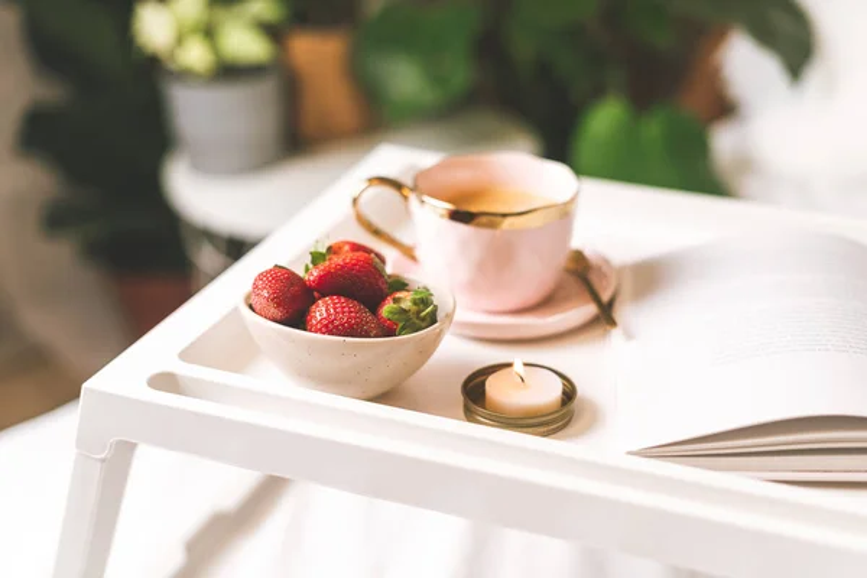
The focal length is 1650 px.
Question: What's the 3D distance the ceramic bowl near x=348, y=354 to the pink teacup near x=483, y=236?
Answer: 13.1 cm.

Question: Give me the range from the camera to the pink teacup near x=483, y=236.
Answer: 91.3 cm.

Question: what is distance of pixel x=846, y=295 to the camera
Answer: 89.0 cm.

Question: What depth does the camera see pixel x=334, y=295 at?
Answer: 84.9 cm.

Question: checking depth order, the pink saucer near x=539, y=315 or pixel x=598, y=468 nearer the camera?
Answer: Pixel x=598, y=468.

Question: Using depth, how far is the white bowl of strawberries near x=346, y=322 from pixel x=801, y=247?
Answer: 28.6 cm.

